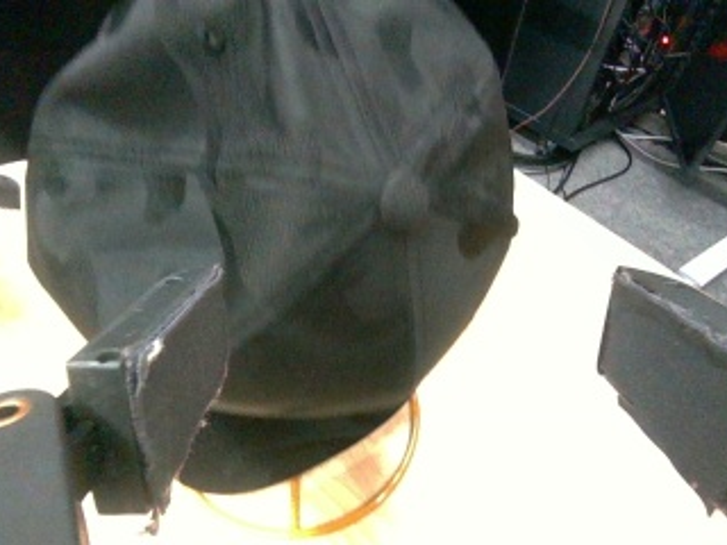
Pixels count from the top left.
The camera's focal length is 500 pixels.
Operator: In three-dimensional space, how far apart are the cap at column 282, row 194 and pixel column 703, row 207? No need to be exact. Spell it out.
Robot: One hundred eighty-three centimetres
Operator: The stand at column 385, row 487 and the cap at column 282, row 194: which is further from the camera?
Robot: The stand
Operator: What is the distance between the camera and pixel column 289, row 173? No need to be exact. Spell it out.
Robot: Fourteen centimetres
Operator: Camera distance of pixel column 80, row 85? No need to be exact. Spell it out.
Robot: Sixteen centimetres
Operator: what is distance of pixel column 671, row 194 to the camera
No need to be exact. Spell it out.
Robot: One hundred sixty-two centimetres
